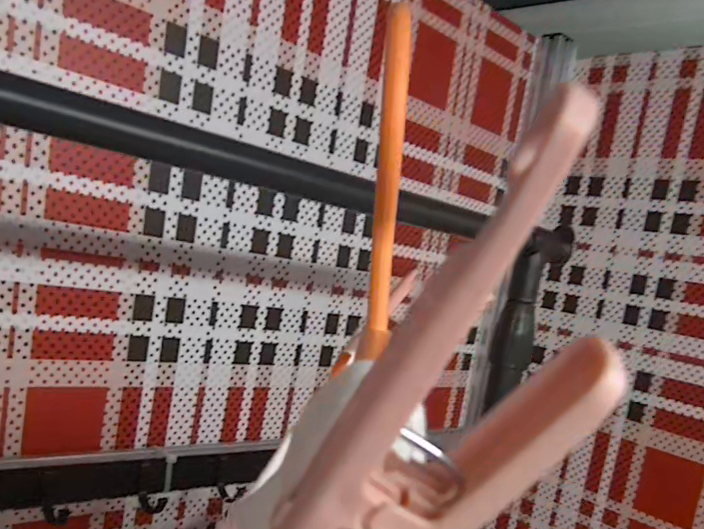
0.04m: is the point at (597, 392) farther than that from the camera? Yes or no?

Yes

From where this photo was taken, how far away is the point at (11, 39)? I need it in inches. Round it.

19in

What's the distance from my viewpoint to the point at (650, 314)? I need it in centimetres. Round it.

79cm

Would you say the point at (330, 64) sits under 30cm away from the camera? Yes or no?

No

